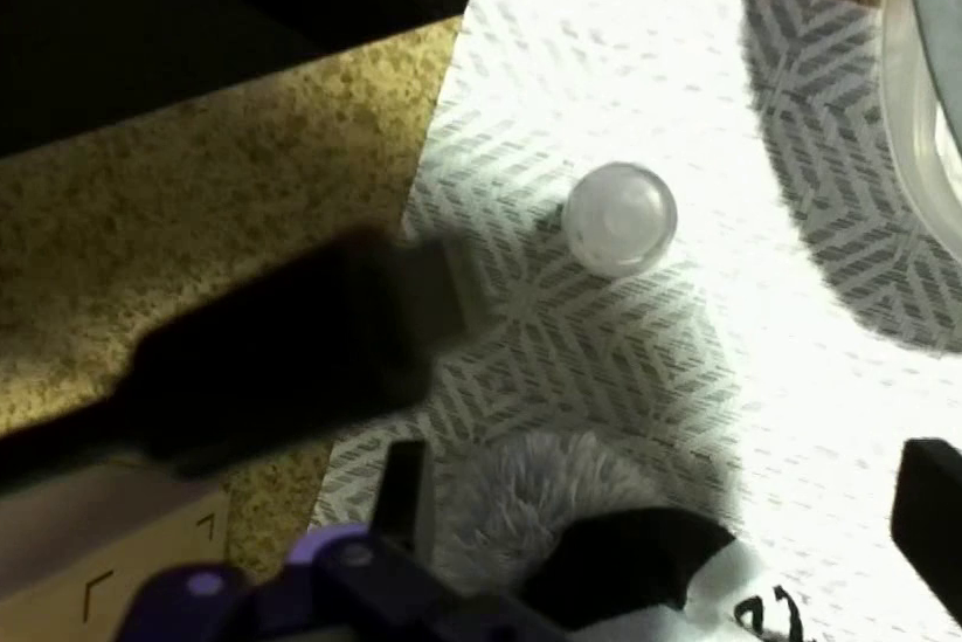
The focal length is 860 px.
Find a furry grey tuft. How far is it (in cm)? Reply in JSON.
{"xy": [542, 481], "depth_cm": 29.1}
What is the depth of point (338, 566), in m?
0.112
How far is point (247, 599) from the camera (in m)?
0.108
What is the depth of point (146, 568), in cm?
29.8
